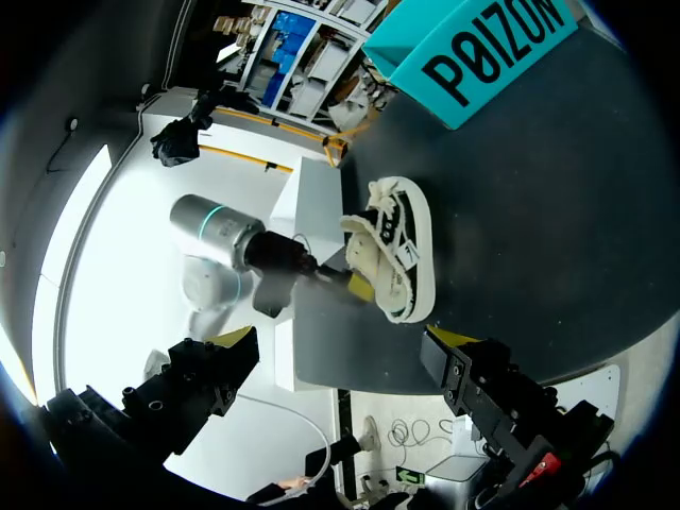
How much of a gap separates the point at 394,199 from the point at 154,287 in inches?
67.79

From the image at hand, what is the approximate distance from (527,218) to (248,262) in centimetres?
38.7

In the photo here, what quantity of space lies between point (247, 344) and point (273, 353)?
5.381ft

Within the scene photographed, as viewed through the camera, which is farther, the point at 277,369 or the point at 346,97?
the point at 346,97

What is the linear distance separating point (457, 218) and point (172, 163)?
1751mm

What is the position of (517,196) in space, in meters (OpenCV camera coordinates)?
(0.224, -0.071, 0.213)

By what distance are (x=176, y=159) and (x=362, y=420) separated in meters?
2.382

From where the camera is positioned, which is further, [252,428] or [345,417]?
[345,417]

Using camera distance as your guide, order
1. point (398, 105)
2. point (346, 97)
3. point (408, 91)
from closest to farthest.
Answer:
point (408, 91) < point (398, 105) < point (346, 97)

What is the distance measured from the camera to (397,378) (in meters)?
0.332

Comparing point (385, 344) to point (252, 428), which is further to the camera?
point (252, 428)

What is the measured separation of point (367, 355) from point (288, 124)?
97.03 inches

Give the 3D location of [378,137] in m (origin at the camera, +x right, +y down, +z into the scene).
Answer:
(0.099, -0.306, 0.539)

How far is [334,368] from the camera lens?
0.517 metres

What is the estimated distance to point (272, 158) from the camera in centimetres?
228.7

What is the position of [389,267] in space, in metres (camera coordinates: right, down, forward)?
(0.076, 0.023, 0.349)

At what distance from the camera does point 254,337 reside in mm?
104

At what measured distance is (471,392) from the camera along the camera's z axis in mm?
58

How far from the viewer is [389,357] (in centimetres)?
36.3

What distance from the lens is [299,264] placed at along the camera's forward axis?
0.301m

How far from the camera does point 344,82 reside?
2.047m

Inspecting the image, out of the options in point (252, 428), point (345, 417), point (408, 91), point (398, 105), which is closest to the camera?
point (408, 91)

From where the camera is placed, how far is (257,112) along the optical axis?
1.787 m
